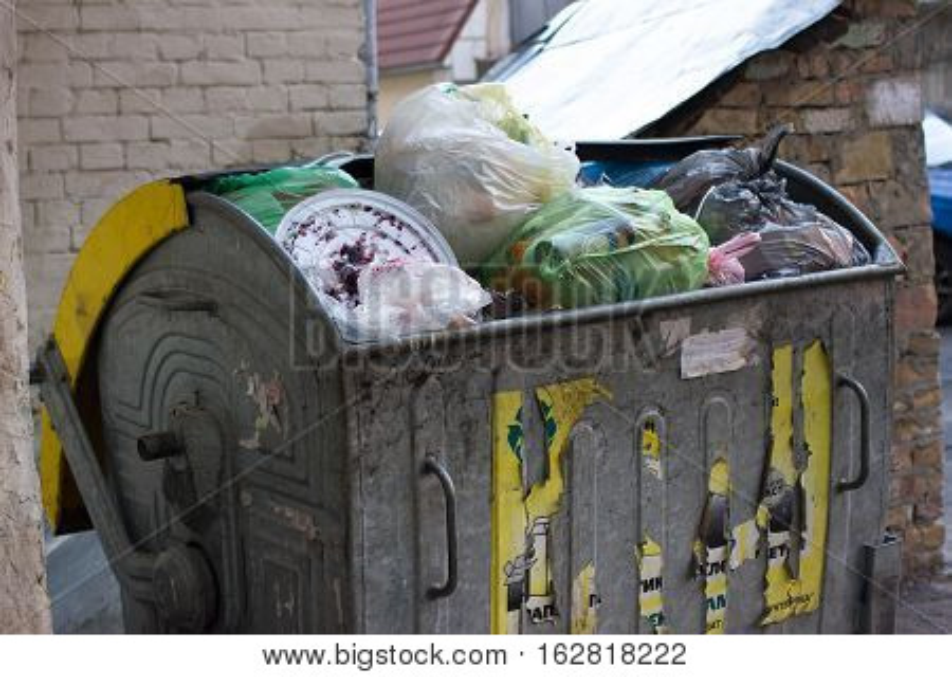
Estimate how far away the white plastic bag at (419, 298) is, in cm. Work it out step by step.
Edge pixels: (348, 319), (491, 296)
Real span ~ 30.0 cm
Span in pixels = sqrt((491 - 348)**2 + (319 - 296)**2) = 145 px
Focal length ~ 1360 px
Depth = focal length * real span / span in pixels = 1360 * 30.0 / 145 = 281.4 cm
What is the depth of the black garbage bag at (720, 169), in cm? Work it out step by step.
Edge pixels: (665, 191), (790, 126)
Real span ~ 38.3 cm
Span in pixels = sqrt((790 - 665)**2 + (191 - 126)**2) = 141 px
Depth = focal length * real span / span in pixels = 1360 * 38.3 / 141 = 369.4 cm
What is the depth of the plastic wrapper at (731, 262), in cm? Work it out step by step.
Edge pixels: (736, 235), (735, 284)
Real span ~ 11.9 cm
Span in pixels = sqrt((736 - 735)**2 + (284 - 235)**2) = 49 px
Depth = focal length * real span / span in pixels = 1360 * 11.9 / 49 = 330.3 cm
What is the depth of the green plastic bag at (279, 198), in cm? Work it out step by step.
Edge pixels: (213, 194), (349, 173)
Real span ~ 31.1 cm
Span in pixels = sqrt((349 - 213)**2 + (194 - 173)**2) = 138 px
Depth = focal length * real span / span in pixels = 1360 * 31.1 / 138 = 306.5 cm
